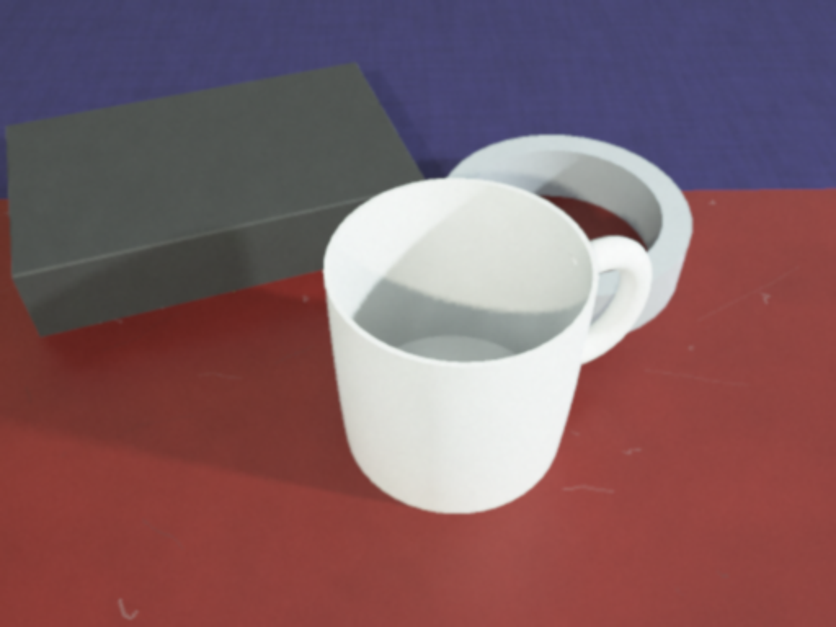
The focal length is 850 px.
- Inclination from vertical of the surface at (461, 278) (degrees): 1°
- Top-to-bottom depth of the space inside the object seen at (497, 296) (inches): 2.7 in
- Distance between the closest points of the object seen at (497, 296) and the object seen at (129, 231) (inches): 1.9 in
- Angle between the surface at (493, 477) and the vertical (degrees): 2°
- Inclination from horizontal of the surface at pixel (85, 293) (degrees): 90°
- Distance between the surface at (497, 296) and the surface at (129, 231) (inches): 5.3 in
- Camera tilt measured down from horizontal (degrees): 46°
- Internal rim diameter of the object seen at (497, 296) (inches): 2.9 in
